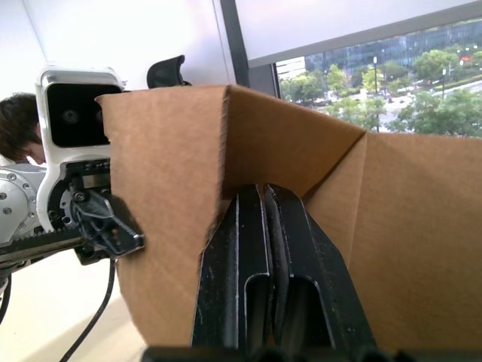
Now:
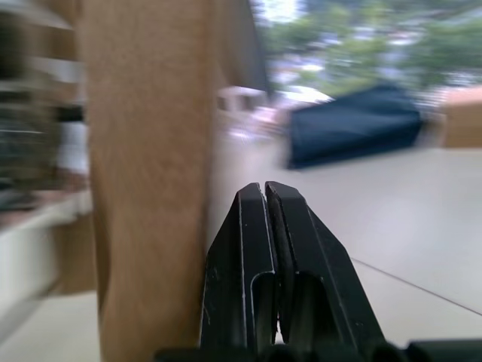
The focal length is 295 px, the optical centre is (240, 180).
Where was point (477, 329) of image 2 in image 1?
out of view
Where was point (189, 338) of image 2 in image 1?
on the gripper
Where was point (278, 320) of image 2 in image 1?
on the gripper
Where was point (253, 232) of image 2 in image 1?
on the gripper
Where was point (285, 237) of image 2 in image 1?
on the gripper
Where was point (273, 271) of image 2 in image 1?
on the gripper
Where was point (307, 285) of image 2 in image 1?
on the gripper
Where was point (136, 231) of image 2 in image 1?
moved
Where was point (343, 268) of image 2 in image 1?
on the gripper
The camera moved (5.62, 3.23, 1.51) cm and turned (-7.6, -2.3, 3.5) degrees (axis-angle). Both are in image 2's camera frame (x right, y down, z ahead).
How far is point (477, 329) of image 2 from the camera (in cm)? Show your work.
Match in image 1: out of view, so can't triangulate
Depth by eye ≈ 18.2 cm
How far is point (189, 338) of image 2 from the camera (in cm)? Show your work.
Match in image 1: it moves with the camera, so can't triangulate
Depth by eye ≈ 6.6 cm
